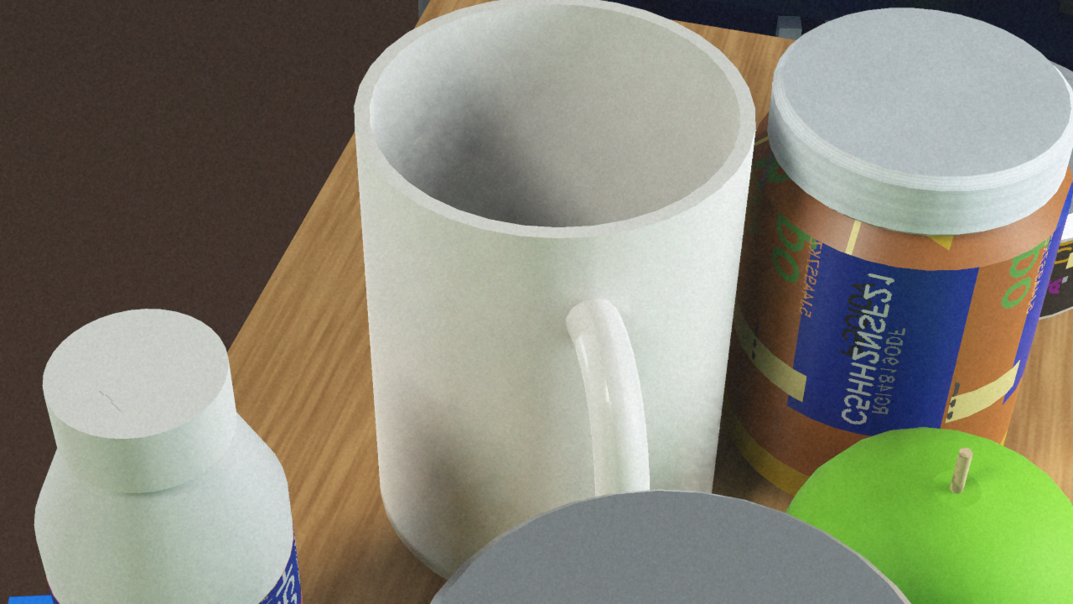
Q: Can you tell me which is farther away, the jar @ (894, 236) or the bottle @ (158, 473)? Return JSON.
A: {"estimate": "jar"}
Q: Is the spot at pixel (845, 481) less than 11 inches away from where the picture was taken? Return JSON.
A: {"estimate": false}
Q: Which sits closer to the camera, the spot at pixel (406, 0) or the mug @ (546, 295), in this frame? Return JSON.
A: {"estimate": "mug @ (546, 295)"}
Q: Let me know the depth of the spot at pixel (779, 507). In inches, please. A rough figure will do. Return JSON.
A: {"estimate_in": 16}
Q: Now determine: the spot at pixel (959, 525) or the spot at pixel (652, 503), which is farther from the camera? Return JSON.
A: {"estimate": "spot at pixel (959, 525)"}
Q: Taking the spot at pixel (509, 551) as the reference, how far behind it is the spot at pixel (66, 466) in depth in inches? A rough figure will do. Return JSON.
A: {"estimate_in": 2}
